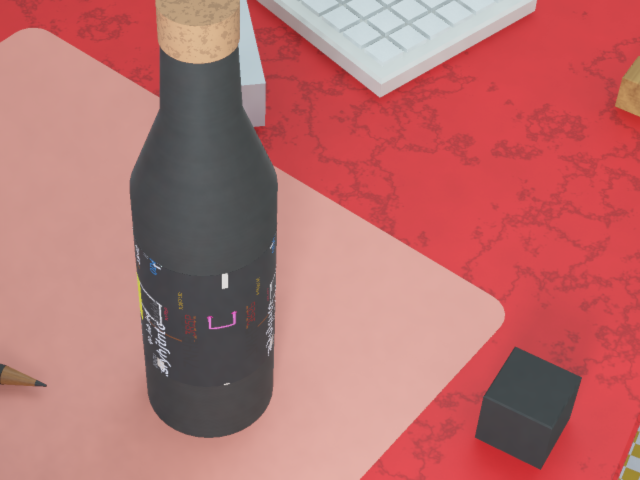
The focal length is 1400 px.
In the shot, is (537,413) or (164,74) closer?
(164,74)

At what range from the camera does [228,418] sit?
63.9 centimetres

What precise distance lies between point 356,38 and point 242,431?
0.898ft

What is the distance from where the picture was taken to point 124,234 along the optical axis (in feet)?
2.40

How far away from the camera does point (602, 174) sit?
0.78 metres

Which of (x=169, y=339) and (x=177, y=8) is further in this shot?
(x=169, y=339)

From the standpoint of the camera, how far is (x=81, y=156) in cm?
76.9

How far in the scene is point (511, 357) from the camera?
0.64 m

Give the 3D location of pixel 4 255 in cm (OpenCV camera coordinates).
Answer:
(-16.2, 0.8, 71.8)

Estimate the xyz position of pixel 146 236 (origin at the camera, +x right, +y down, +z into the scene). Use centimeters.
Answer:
(-6.9, -0.1, 55.9)

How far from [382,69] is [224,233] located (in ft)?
0.94

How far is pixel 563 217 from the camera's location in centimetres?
75.2

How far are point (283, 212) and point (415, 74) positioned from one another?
0.438 ft

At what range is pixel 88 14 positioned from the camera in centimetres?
85.2

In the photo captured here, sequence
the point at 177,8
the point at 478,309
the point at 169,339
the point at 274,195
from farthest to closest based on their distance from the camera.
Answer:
the point at 478,309, the point at 169,339, the point at 274,195, the point at 177,8

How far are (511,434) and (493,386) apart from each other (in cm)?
2.4

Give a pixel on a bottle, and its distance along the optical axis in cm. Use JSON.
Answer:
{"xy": [205, 231], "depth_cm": 54.5}

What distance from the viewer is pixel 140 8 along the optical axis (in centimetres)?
85.8
